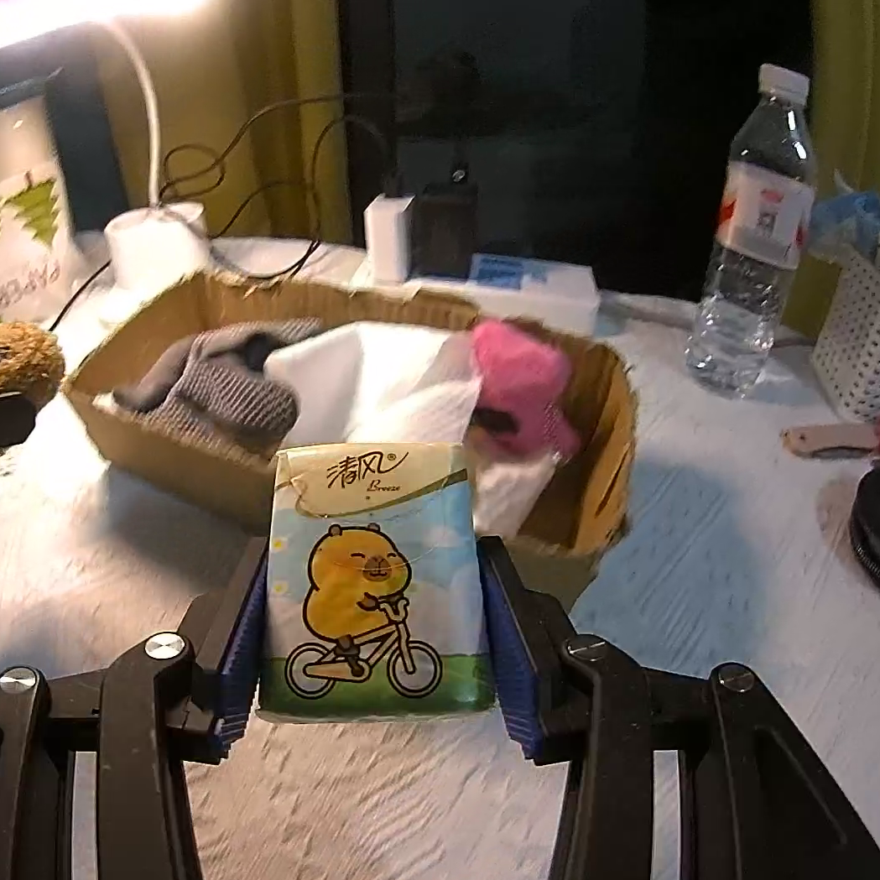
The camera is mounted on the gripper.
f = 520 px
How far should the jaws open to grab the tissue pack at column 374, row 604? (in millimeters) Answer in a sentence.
In reality, the tissue pack at column 374, row 604 is 43 mm wide.

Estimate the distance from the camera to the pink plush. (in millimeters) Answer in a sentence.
The pink plush lies at roughly 213 mm from the camera.

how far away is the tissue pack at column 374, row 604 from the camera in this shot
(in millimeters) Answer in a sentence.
The scene depth at the tissue pack at column 374, row 604 is 95 mm.

